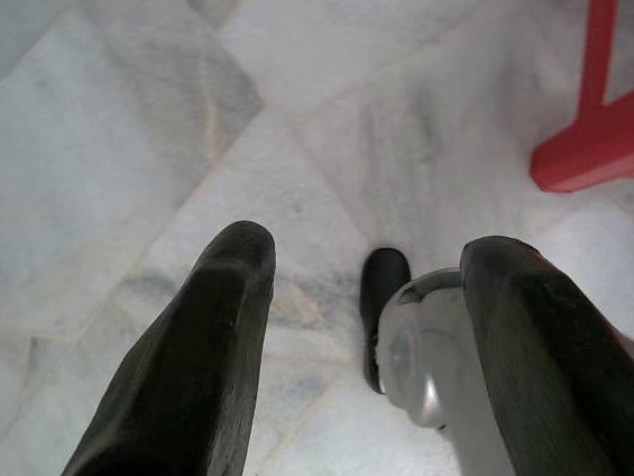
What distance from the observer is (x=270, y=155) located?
653 mm

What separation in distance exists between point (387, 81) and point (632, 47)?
35.8 centimetres

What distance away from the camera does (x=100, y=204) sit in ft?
2.191

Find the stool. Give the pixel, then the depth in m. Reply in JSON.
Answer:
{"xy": [604, 125], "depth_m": 0.483}

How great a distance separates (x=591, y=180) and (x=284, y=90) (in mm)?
428

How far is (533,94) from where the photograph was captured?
2.088ft

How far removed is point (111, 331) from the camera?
0.666 metres

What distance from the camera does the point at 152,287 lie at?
0.662 meters

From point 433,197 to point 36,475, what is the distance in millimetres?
688

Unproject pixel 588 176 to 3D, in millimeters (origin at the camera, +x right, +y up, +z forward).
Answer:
(338, 76, 550)

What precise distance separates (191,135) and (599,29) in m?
0.545

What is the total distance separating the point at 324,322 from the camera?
0.644 m

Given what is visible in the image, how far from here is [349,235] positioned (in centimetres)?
64.5

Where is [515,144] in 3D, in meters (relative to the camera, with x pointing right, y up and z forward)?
(0.283, 0.134, 0.637)

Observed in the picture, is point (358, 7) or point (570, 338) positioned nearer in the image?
point (570, 338)

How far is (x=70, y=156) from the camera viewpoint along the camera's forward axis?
67.1cm

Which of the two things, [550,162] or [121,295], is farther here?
[121,295]

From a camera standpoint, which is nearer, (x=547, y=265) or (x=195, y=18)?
(x=547, y=265)
